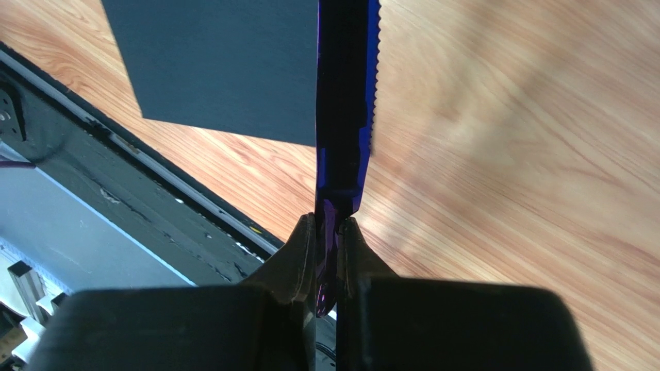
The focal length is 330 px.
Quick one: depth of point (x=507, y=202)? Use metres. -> about 0.183 m
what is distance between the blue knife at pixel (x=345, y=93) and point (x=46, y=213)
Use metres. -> about 0.557 m
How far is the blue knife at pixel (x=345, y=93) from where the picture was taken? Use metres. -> about 0.110 m
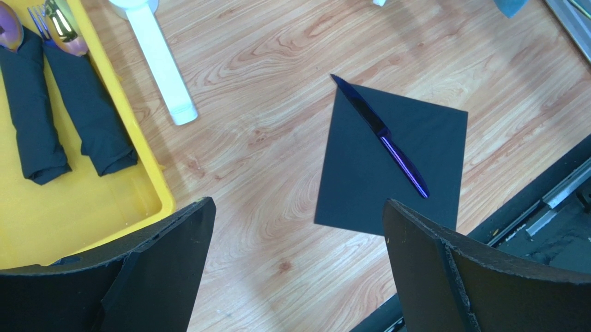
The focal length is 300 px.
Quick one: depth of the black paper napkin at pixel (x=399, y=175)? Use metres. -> about 0.414 m
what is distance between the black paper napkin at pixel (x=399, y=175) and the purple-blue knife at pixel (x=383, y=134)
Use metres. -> about 0.061 m
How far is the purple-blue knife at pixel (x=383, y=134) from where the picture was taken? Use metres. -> about 0.416 m
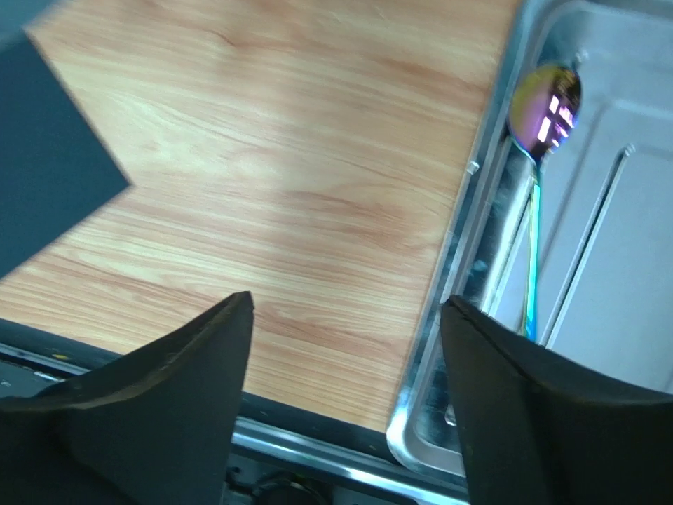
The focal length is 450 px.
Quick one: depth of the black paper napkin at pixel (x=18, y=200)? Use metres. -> about 0.345 m
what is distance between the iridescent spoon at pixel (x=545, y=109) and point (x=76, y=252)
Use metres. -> about 0.343 m
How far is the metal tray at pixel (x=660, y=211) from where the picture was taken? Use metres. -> about 0.272 m
